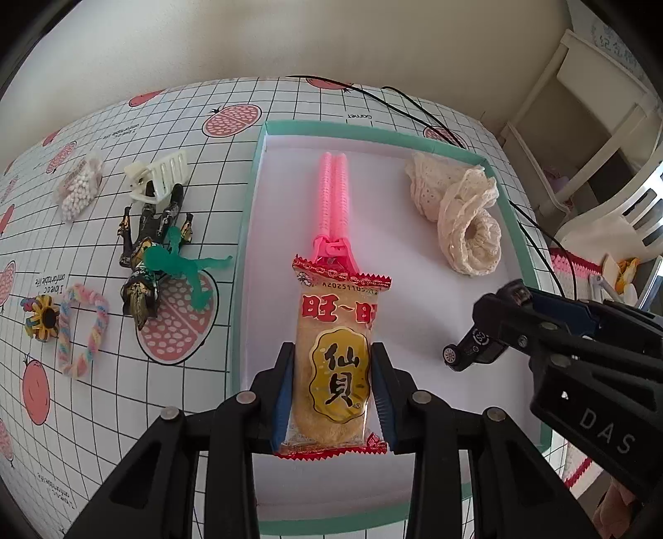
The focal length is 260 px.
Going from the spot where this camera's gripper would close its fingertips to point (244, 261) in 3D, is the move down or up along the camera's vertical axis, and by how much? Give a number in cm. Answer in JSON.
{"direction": "up", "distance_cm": 4.8}

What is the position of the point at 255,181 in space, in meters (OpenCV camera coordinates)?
(-0.052, -0.073, 0.166)

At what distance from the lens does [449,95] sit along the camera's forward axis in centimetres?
32.6

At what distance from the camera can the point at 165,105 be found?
0.23m

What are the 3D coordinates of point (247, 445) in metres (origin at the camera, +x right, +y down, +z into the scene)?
(-0.024, 0.048, 0.063)

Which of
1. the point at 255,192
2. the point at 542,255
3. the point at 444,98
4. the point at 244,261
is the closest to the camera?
the point at 244,261

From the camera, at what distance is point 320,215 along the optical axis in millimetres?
160

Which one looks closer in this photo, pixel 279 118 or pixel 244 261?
pixel 244 261

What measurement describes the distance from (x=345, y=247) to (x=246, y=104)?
9.29 inches

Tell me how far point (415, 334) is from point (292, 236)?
0.11 meters

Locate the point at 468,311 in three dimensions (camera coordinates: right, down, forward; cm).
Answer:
(10.7, 2.0, 17.4)

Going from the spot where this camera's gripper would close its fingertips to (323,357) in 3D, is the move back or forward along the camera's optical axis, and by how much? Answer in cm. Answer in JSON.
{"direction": "back", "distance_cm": 2.2}

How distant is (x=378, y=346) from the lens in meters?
0.11

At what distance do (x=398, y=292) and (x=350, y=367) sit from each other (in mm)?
80

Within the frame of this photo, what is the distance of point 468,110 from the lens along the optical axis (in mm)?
345

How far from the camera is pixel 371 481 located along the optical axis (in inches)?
4.95

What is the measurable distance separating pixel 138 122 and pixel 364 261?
343mm

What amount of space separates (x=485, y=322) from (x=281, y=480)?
5.76 inches

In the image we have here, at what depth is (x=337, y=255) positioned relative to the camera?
150 mm

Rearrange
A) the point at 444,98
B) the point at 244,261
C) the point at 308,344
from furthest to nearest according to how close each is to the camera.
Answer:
the point at 444,98, the point at 244,261, the point at 308,344

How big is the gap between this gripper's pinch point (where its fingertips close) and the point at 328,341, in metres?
0.02

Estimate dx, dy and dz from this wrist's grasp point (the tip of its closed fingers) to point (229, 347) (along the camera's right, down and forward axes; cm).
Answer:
(-6.1, 0.4, 1.7)

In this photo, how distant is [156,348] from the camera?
0.14 m

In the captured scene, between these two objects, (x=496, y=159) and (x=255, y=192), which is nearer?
(x=255, y=192)

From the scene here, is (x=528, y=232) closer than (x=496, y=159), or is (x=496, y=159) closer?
(x=528, y=232)

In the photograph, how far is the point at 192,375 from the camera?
0.14 metres

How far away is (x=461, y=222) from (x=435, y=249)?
0.04 metres
